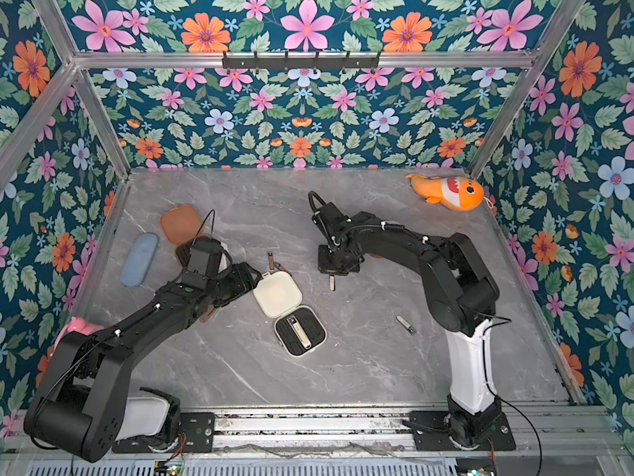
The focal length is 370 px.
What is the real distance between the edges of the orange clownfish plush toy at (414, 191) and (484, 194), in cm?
19.1
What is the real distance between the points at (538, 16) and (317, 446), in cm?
109.2
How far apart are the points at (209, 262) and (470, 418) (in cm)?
54.5
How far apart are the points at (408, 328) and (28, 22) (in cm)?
111.8
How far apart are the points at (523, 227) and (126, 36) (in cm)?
117.9
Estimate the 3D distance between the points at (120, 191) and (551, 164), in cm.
126.6
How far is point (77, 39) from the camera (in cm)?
92.0
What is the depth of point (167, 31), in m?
0.90
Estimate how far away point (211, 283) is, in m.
0.75
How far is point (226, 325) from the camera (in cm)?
90.5
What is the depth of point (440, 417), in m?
0.76
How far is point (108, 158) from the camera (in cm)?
118.2
